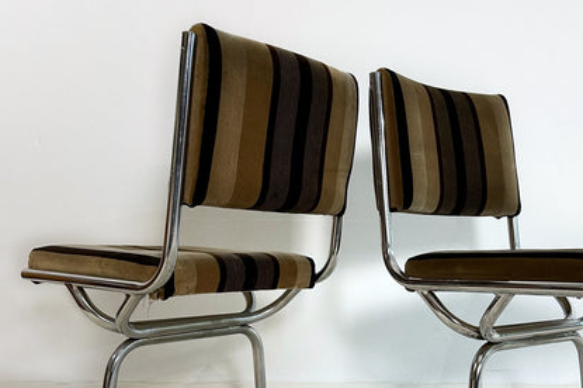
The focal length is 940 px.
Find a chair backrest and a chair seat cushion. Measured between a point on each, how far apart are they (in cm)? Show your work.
Chair backrest: at (267, 128), depth ~ 166.8 cm
Chair seat cushion: at (576, 269), depth ~ 146.2 cm
Offset in the image plane ~ 55.9 cm
Depth offset = 166.8 - 146.2 = 20.6 cm
Straight-line distance = sqrt(offset in the image plane**2 + depth offset**2) = sqrt(55.9**2 + 20.6**2) = 59.6 cm
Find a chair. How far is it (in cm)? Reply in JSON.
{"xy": [236, 167], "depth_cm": 162.3}
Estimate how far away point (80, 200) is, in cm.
226.5
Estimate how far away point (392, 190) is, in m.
1.81
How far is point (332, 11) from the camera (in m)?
2.30
